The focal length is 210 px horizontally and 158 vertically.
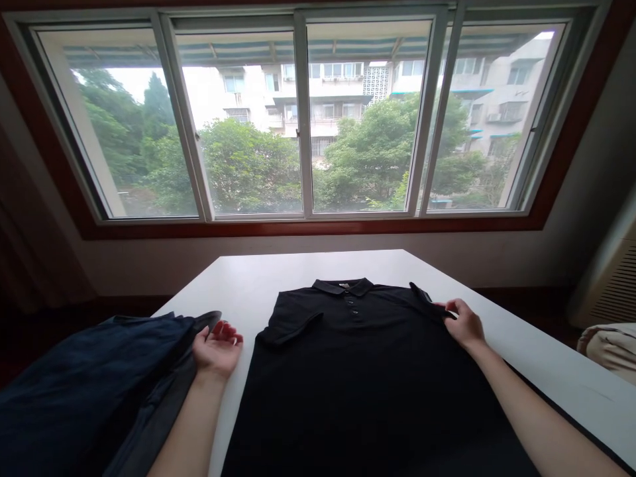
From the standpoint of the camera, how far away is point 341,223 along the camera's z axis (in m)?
1.532

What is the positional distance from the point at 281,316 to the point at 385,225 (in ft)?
4.215

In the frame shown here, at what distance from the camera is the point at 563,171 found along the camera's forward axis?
143.8cm

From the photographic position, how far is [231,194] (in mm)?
6992

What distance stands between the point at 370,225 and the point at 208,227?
119.1 cm

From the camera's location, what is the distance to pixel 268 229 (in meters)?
1.484

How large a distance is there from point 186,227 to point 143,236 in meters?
0.419

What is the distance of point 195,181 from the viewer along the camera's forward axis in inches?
51.25

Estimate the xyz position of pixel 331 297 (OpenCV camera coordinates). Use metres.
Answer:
(0.039, 0.225, 0.596)

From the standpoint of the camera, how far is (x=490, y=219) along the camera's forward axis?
5.327 feet

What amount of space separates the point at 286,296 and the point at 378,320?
0.265 m

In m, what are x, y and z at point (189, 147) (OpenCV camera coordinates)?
(-0.788, -0.737, 1.220)

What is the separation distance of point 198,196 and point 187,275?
91.5 centimetres

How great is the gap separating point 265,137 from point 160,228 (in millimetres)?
7452

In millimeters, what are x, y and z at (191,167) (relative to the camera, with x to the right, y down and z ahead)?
(-802, -600, 1266)

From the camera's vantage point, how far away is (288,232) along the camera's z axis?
60.19 inches

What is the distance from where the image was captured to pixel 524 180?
1.508m

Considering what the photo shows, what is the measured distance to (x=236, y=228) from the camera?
4.833ft
